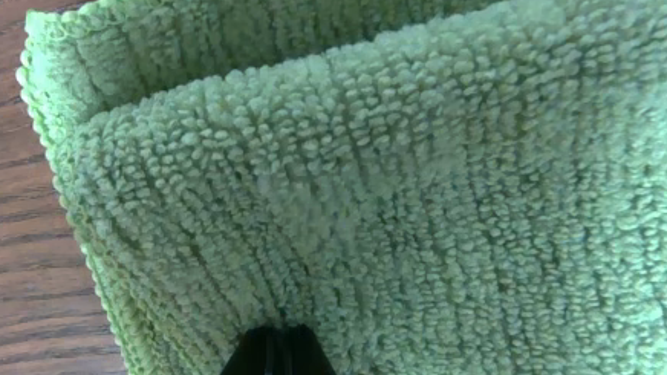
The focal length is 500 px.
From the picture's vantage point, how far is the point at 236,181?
0.075m

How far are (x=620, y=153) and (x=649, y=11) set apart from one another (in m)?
0.021

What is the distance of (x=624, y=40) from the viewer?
0.241 feet

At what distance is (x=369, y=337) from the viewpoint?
89 mm

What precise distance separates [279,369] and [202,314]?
0.016 m

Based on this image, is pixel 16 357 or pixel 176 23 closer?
pixel 176 23

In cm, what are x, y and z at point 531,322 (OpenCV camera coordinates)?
(3.3, 2.3, 8.8)

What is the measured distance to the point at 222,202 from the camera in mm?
77

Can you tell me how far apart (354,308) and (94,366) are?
57mm

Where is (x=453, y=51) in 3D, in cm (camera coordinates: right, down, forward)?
(1.7, -2.0, 7.4)

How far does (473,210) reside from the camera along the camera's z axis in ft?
0.270

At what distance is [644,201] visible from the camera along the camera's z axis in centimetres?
8.3

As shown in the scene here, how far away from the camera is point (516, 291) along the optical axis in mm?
87

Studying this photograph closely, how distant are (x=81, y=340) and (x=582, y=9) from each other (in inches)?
4.22

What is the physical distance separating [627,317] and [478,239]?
0.094ft

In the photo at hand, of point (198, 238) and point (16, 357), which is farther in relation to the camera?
point (16, 357)

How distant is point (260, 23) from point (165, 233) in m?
0.037

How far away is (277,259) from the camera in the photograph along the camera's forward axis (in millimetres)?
83

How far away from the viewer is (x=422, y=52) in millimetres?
74

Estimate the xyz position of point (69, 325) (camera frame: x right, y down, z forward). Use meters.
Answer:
(-0.055, 0.029, 0.098)
